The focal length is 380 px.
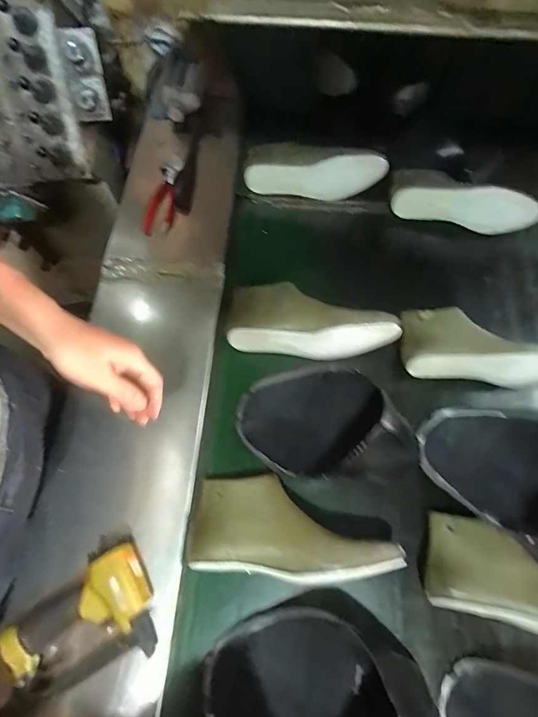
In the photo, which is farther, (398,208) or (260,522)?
(398,208)

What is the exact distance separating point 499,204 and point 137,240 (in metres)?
0.712

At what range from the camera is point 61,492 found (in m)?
0.624

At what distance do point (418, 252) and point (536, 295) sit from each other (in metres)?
0.247

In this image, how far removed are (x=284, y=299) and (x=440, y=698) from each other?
24.07 inches

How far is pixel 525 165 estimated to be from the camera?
2.963 ft

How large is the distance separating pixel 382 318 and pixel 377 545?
13.23 inches

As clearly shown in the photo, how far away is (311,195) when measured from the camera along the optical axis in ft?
2.696

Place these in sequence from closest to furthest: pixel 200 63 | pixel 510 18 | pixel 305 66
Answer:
pixel 510 18
pixel 305 66
pixel 200 63

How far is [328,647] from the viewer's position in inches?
20.87

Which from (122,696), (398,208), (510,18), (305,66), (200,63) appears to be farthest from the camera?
(200,63)

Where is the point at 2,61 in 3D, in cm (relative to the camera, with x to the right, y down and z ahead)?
(-56.1, -63.5, 85.8)

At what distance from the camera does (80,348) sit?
1.280 feet

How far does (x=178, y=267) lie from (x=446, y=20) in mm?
535

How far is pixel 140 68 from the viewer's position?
44.13 inches

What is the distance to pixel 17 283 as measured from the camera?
38.2 cm

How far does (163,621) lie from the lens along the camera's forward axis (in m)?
0.545

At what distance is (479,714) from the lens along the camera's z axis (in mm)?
487

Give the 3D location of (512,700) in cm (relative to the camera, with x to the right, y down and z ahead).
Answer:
(32.8, 45.6, 49.5)

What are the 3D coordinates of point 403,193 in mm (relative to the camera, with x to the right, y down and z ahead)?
(270, -329, 740)

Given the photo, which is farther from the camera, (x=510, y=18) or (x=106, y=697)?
(x=106, y=697)

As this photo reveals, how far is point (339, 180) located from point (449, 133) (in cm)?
25.7

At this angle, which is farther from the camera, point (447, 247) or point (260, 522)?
point (447, 247)
